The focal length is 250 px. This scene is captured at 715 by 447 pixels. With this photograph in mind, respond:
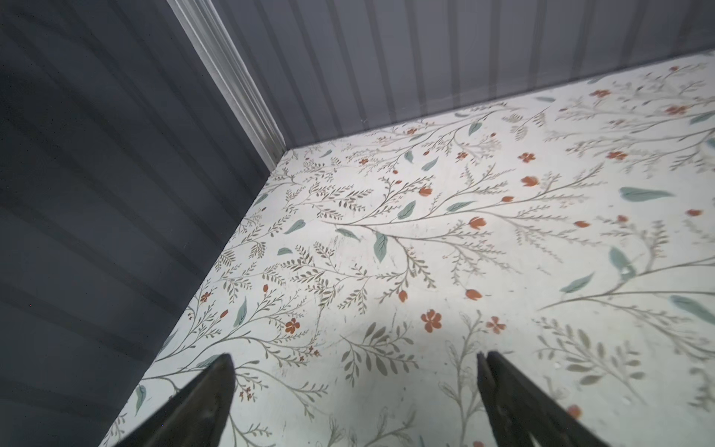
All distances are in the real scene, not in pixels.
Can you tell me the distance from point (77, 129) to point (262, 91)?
0.29 meters

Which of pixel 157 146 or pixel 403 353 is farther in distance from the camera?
pixel 157 146

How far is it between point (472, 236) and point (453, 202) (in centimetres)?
5.1

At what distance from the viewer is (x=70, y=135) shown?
0.26m

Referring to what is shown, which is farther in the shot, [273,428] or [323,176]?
[323,176]

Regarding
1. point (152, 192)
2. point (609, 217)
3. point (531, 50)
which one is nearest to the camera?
point (609, 217)

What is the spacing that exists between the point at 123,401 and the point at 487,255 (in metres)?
0.41

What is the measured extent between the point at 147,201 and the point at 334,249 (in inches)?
10.07

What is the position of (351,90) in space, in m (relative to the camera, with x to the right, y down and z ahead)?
(-0.010, -0.228, 0.460)

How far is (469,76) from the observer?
41.1cm

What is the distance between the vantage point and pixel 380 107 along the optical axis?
0.47 metres

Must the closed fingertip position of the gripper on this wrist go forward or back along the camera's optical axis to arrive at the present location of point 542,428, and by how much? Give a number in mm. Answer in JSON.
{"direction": "back", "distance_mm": 30}

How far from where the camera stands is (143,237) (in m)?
0.32

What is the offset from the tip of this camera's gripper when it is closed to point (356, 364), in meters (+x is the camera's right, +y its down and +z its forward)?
(0.000, 0.052, 0.102)

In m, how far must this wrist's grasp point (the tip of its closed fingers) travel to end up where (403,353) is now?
0.11

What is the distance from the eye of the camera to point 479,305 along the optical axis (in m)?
0.20

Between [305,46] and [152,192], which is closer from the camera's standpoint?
[152,192]

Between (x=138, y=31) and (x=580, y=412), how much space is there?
0.57 m

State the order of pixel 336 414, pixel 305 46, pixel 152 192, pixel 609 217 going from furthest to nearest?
pixel 305 46 → pixel 152 192 → pixel 609 217 → pixel 336 414

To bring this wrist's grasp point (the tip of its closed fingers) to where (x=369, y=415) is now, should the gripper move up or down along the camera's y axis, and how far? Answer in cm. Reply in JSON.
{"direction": "down", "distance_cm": 7.2}

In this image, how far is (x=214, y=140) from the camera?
0.43 m

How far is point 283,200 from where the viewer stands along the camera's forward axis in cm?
39.3

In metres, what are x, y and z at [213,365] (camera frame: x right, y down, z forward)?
(-0.048, 0.045, 0.085)

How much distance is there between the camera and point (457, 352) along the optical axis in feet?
0.59

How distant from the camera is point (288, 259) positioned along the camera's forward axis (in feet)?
0.98

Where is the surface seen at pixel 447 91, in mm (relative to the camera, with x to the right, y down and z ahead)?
(156, -213, 432)

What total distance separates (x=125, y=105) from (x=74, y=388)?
298mm
